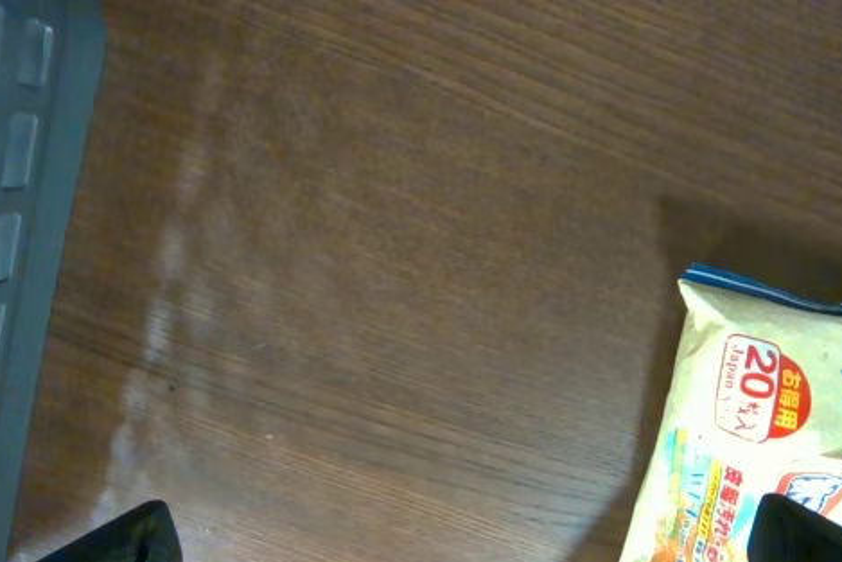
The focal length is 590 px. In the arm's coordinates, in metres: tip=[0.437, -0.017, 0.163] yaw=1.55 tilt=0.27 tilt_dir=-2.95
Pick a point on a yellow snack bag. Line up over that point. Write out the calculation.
Yellow snack bag: pixel (832, 401)
Going straight down, the gripper lands at: (488, 327)
Error right in the image ≈ 0.128 m
Error up in the image ≈ -0.015 m
Image right, in the arm's axes = (cos(yaw), sin(yaw)) = (cos(1.55), sin(1.55)) = (0.021, 1.000)
Image up, in the arm's axes = (-sin(yaw), cos(yaw)) = (-1.000, 0.021)
Move = error right · image right + error up · image up = 0.128 · (0.021, 1.000) + (-0.015) · (-1.000, 0.021) = (0.018, 0.128) m
Goal = tip + move = (0.437, -0.017) + (0.018, 0.128) = (0.455, 0.111) m
Distance to move = √(0.018² + 0.128²) = 0.129 m
Lined up to begin with (within 0.02 m)? 0.129 ≥ 0.02, so no
